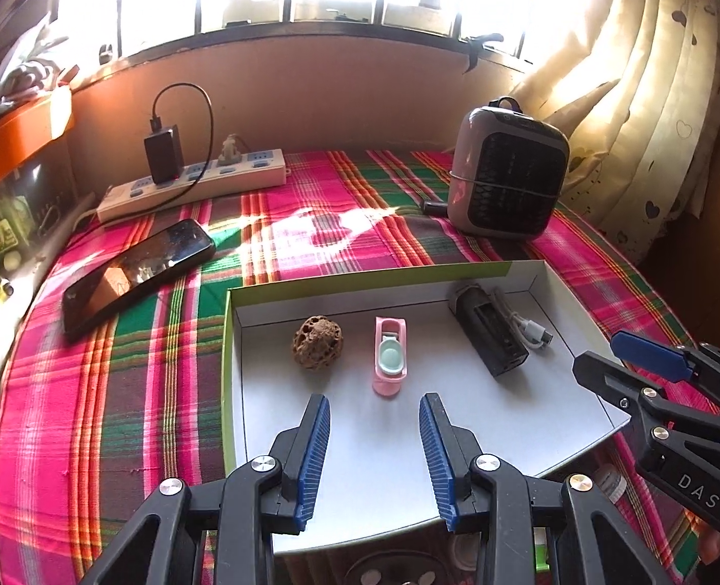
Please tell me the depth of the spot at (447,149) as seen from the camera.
Close to 20.7 in.
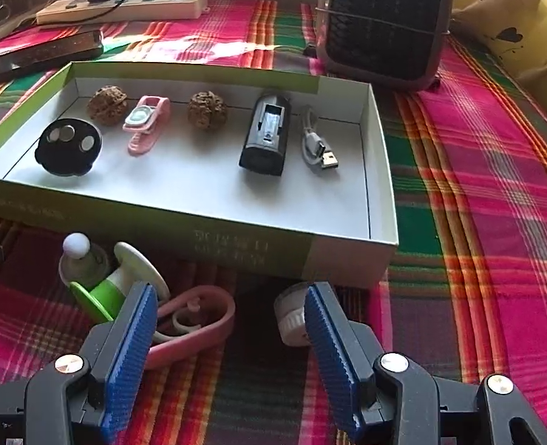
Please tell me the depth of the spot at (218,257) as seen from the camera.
Close to 6.7 in.
